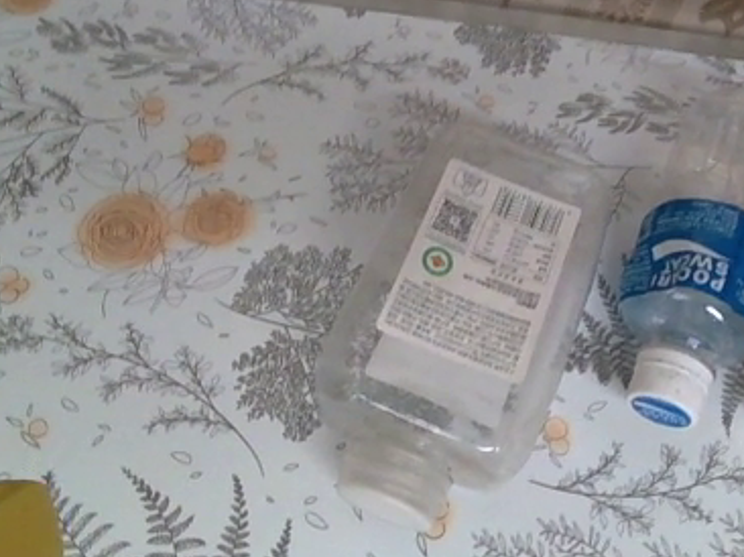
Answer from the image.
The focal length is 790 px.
From the viewpoint of someone facing the lens, which side is the white-labelled bottle at pixel (460,316) on when compared to the blue-labelled bottle at pixel (698,291), right or left?
Right.
Rotate the picture so its right edge becomes the top. Is the white-labelled bottle at pixel (460,316) now above or below the blue-labelled bottle at pixel (698,291)?
Below.
